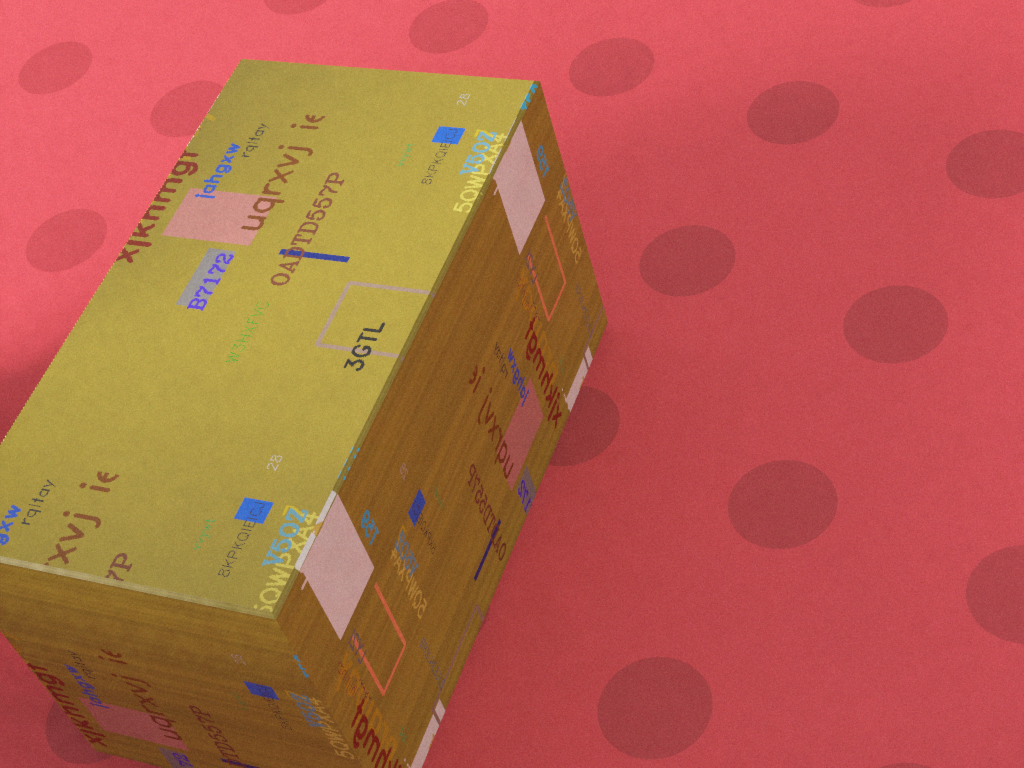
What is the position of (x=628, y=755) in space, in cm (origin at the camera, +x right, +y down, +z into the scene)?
(2.2, 6.9, 35.1)

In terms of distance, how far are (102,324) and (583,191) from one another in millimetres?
141

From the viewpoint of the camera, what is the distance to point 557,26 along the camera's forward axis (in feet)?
1.61

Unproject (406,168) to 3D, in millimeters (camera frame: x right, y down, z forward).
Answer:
(-20, -41, 359)

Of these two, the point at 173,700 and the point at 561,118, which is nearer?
the point at 173,700

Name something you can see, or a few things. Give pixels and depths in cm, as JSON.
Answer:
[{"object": "box", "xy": [301, 423], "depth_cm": 32.3}]

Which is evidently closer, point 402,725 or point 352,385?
point 352,385

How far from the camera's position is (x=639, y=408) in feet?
1.32

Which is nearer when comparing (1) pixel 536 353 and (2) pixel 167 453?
(2) pixel 167 453

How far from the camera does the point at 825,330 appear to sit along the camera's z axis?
40.6cm

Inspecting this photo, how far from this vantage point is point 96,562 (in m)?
0.31

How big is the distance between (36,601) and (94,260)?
164 mm

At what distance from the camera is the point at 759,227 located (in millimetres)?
430

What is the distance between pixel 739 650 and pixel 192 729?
104 millimetres

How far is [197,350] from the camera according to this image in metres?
0.34

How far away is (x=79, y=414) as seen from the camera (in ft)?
1.10

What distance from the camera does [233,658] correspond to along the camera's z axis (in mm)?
316

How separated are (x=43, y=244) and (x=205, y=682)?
0.19 metres
